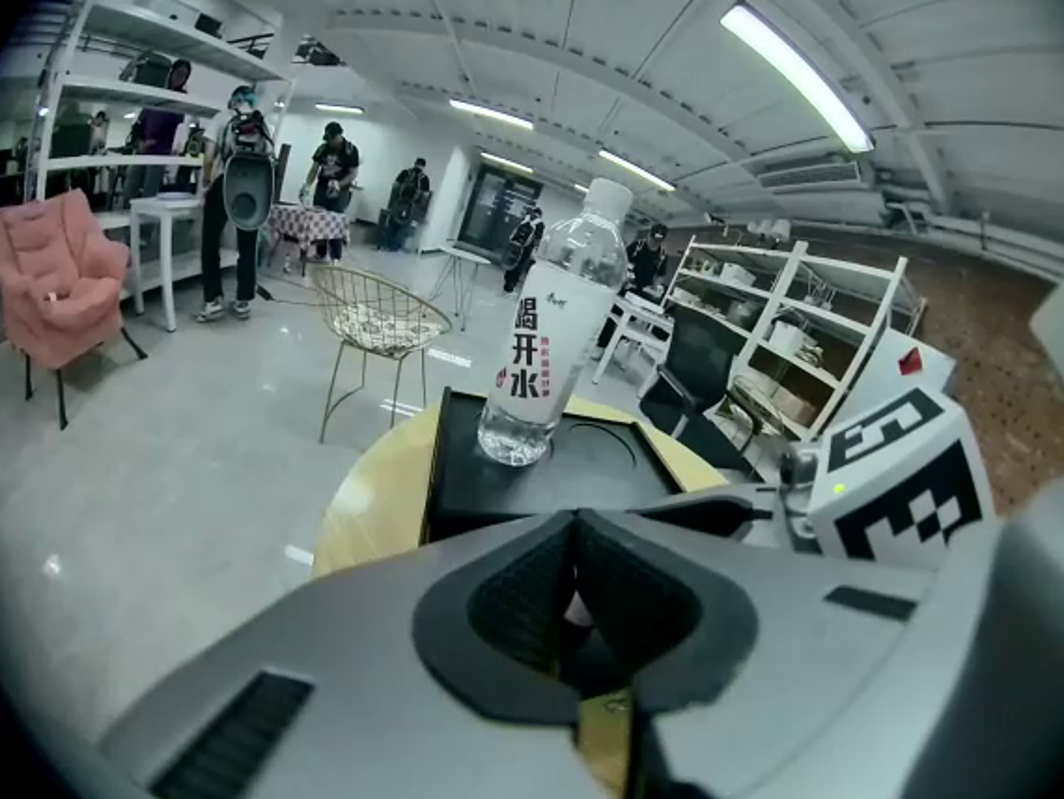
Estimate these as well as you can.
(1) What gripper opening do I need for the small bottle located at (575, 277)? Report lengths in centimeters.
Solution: 5.6 cm.
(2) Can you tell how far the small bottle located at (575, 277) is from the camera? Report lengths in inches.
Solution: 6.6 in.
